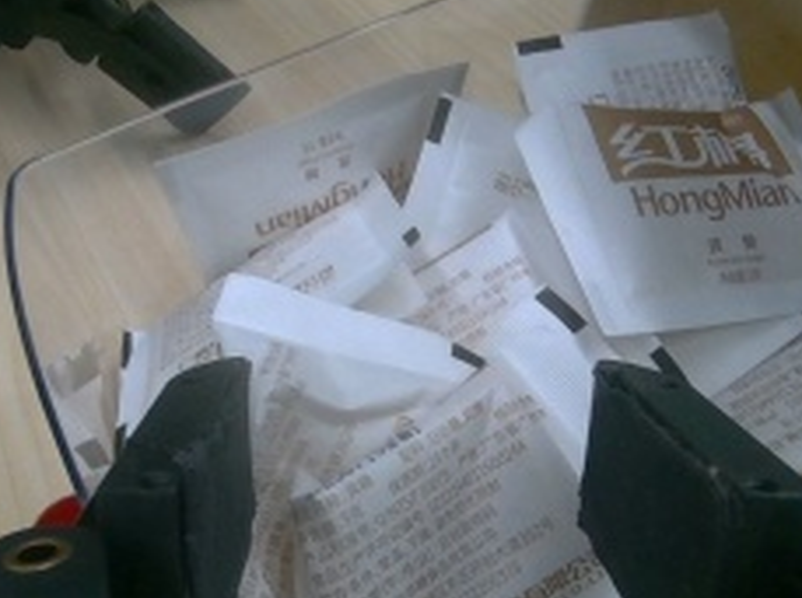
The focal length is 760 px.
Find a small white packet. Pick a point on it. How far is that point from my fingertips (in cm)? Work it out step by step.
Where the fingertips would meet: pixel (409, 407), depth ≈ 11.2 cm
Small white packet: pixel (635, 64), depth ≈ 16.2 cm
Forward = object depth − fingertip depth = 16.2 − 11.2 = 5.0 cm
Right of the fingertips ≈ 5.3 cm
Down from the fingertips ≈ -7.1 cm
Total distance = √(forward² + right² + down²) = √(5.0² + 5.3² + (-7.1)²) = 10.2 cm
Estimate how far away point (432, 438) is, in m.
0.11
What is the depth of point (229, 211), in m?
0.16
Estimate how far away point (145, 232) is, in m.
0.15
